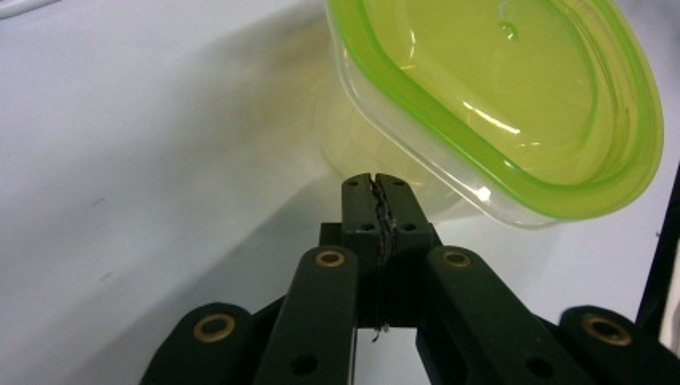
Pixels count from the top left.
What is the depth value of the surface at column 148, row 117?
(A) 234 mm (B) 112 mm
(B)
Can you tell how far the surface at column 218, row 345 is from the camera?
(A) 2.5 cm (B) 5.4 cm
(B)
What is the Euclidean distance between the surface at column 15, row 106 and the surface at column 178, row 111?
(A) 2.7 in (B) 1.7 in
(B)
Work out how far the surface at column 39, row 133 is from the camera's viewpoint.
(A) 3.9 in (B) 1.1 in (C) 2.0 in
(A)
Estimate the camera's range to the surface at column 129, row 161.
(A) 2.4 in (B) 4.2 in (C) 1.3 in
(B)
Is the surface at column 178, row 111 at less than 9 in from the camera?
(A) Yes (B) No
(A)
